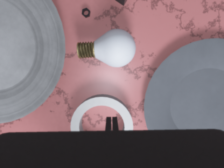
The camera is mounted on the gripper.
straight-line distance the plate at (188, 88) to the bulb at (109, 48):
158 millimetres
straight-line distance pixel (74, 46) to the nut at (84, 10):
62 millimetres
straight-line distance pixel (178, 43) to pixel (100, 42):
138 millimetres
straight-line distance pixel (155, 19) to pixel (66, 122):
239 millimetres
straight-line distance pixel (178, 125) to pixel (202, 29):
170 millimetres
